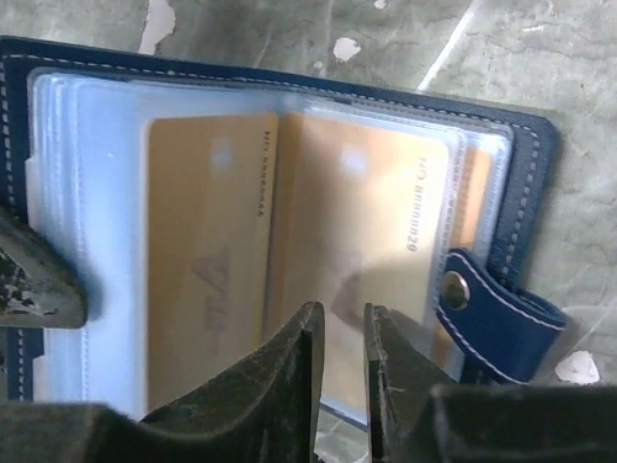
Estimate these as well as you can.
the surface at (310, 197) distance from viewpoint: 16.1 centimetres
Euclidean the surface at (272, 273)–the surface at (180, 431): 10.1 centimetres
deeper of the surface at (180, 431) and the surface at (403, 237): the surface at (403, 237)
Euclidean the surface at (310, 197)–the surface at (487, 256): 5.5 centimetres
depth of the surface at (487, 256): 13.2 centimetres
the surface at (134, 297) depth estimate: 13.9 centimetres
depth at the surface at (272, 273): 17.4 centimetres
